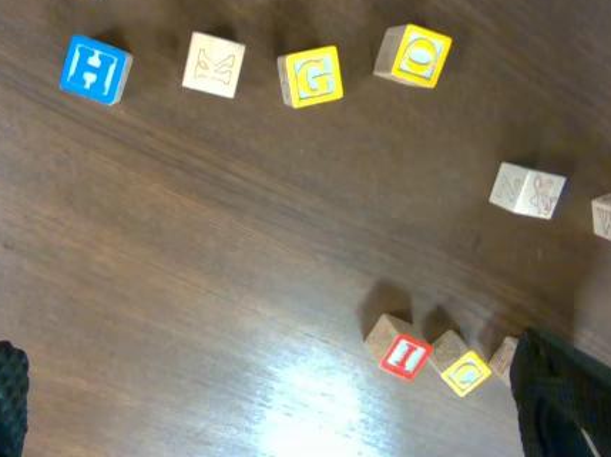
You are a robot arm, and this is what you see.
Looking at this image, would you say the block near (x=98, y=64) sits to the right of the gripper? no
do the fingertips undershoot the block near (x=98, y=64) when the gripper goes 30 centimetres forward? no
Which vertical direction, in this photo, should the gripper move to put distance between itself and the block near (x=98, y=64)? down
